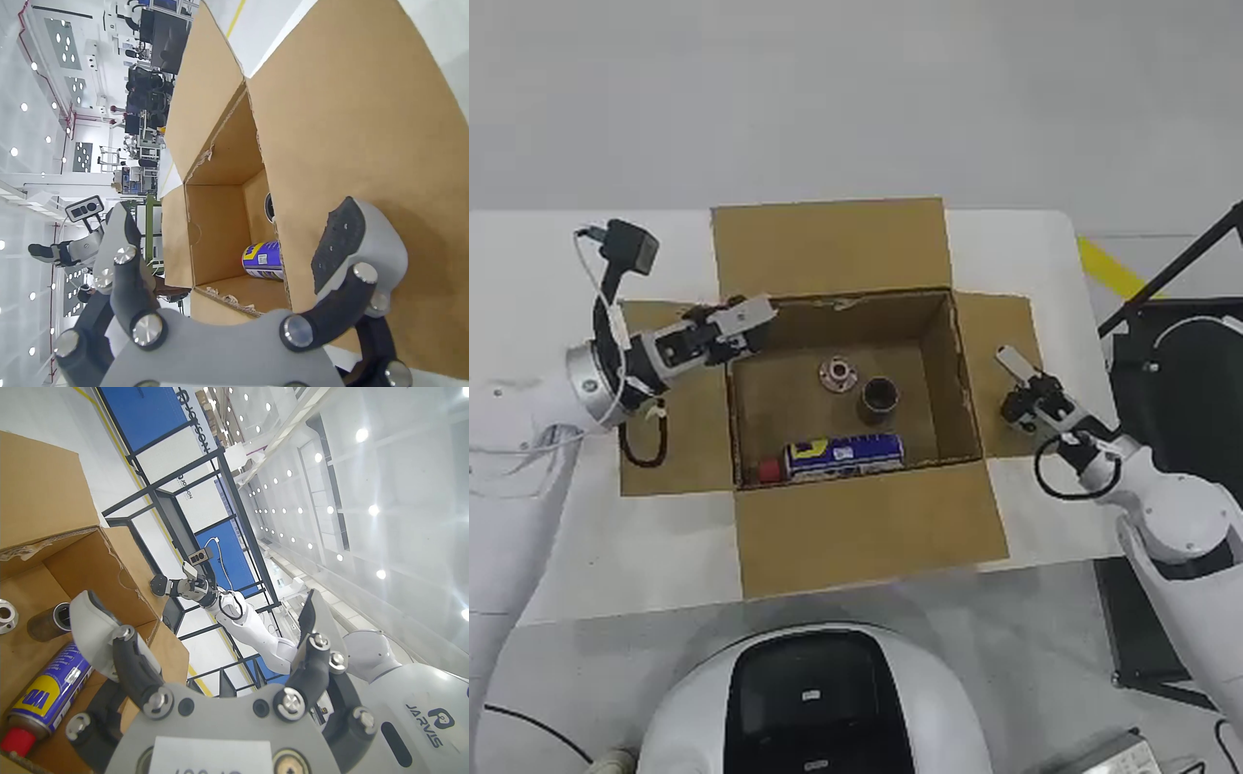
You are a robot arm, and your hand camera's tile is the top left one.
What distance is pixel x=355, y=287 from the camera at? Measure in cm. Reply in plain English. The camera is separated from pixel x=355, y=287 by 6.3 centimetres.
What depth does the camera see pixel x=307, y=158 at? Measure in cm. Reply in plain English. Along the camera's viewing axis, pixel x=307, y=158 is 14.2 centimetres out.
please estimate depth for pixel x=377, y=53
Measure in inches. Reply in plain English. The distance between the lens and pixel x=377, y=53 is 4.1 inches.
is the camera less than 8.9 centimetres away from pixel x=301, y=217 No
